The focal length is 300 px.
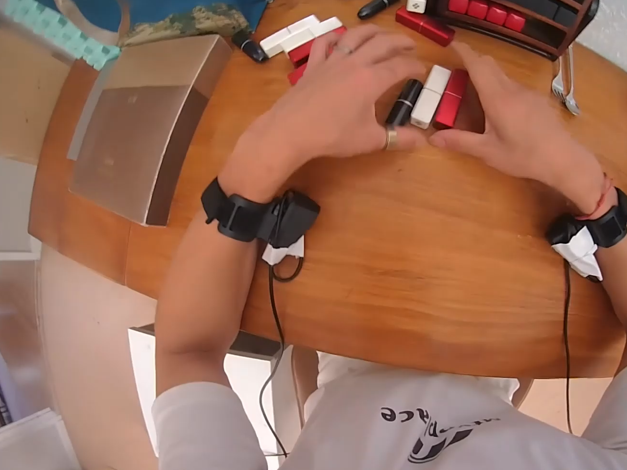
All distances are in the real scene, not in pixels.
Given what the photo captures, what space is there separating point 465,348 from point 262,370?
38.7cm

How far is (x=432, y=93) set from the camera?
0.260m

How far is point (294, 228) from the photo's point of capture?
0.258 metres

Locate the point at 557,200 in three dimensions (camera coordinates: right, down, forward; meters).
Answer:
(0.267, -0.043, 0.243)

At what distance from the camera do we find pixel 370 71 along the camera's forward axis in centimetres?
21.3

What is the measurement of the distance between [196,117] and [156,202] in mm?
115

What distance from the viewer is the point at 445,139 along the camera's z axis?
26.0 centimetres

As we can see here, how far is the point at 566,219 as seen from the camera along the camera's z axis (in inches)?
7.77

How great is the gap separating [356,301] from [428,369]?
0.110m

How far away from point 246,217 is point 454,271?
202mm

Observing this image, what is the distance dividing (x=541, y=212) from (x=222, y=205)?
0.316m

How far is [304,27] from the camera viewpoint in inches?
11.81

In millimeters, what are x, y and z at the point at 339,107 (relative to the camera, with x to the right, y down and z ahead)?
(17, -98, 212)

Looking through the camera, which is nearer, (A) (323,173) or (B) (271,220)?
(B) (271,220)

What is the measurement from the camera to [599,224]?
0.565 feet

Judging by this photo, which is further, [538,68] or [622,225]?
[538,68]

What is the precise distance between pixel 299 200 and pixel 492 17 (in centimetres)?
29.6

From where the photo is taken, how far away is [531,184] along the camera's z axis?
25.2 cm

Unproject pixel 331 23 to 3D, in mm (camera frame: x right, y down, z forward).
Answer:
(9, -259, 293)

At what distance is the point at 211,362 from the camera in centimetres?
26.2
